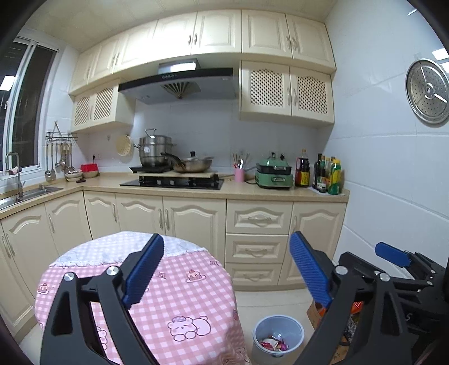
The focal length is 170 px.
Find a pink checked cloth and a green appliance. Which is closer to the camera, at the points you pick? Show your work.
Pink checked cloth: pixel (186, 317), depth ≈ 27.0 cm
Green appliance: pixel (273, 174), depth ≈ 109.8 cm
Comparison: 27.0 < 109.8
Closer: pink checked cloth
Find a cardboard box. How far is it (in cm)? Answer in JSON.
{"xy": [314, 316], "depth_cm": 75.8}
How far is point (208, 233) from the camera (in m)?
1.078
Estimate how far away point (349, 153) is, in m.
0.941
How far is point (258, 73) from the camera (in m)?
1.089
